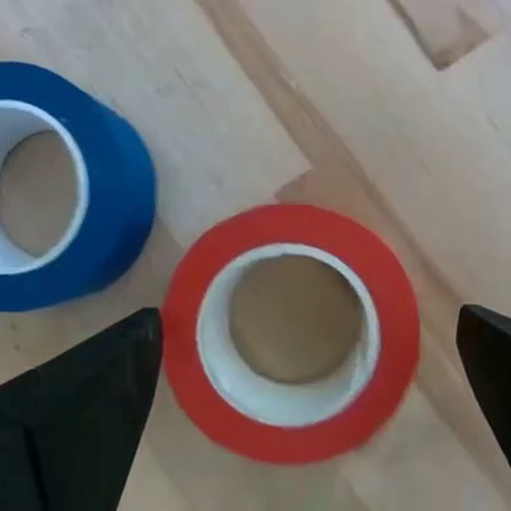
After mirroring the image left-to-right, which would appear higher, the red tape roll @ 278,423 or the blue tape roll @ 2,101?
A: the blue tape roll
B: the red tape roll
A
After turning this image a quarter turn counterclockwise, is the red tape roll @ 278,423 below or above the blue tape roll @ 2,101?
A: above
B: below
A
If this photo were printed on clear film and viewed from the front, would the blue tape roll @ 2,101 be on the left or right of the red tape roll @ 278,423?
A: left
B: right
A
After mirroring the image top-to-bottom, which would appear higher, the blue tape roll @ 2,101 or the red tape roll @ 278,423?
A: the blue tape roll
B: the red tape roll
B
